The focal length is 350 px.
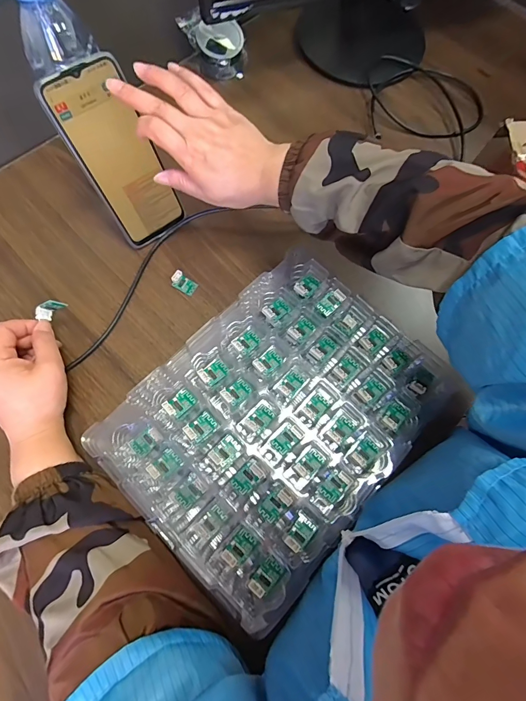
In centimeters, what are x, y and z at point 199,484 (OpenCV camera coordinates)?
(-5.5, 11.6, 30.5)

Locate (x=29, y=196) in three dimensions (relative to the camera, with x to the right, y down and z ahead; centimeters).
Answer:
(-28.3, -18.7, 42.8)

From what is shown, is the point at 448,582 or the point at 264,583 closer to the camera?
the point at 448,582

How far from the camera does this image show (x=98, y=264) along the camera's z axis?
40.7cm

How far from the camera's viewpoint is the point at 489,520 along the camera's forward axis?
16.6 cm

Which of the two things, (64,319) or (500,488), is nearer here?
(500,488)

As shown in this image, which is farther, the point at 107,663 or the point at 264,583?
the point at 264,583

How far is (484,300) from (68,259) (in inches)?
16.30

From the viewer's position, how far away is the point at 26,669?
28.2 cm

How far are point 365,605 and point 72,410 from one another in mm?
302

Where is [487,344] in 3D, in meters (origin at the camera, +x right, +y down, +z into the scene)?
(0.149, -0.004, 0.234)

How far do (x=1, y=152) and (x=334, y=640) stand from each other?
0.606 m

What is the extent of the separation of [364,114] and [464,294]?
37.9 cm

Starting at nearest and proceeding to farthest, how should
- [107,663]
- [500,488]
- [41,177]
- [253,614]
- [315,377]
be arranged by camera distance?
[500,488]
[107,663]
[253,614]
[315,377]
[41,177]

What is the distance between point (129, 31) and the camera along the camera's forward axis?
43.9 cm

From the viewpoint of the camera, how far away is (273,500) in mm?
299

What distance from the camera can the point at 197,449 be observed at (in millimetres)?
309

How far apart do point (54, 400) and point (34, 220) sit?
0.791ft

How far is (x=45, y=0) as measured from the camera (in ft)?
0.905

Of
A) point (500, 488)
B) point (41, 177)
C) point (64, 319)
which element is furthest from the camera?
point (41, 177)

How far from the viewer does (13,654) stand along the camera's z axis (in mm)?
284

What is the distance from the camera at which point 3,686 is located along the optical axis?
27.8cm

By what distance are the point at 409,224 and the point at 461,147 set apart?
0.311 meters
